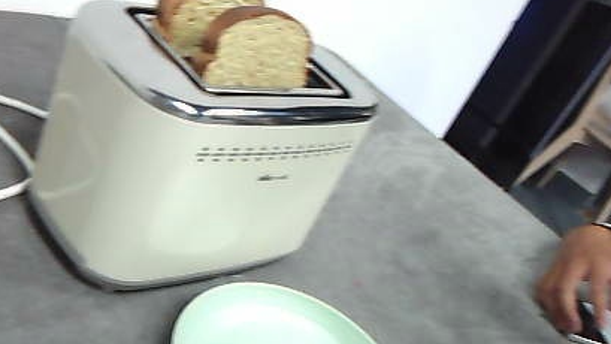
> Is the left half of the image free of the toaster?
No
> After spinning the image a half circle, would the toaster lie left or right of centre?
Right
